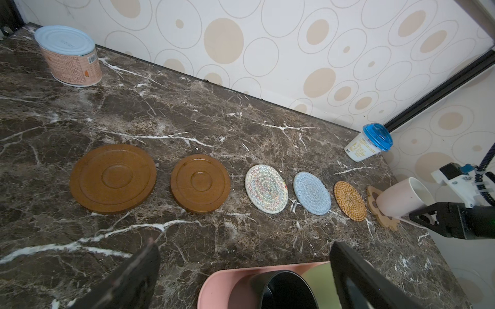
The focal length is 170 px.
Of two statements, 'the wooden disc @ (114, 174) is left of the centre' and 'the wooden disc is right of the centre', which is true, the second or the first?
The first
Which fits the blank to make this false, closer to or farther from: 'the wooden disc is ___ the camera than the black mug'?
Closer to
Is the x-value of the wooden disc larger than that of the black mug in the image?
No
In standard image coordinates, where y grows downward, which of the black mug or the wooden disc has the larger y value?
The black mug
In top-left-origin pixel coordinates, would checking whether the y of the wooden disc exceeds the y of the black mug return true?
No
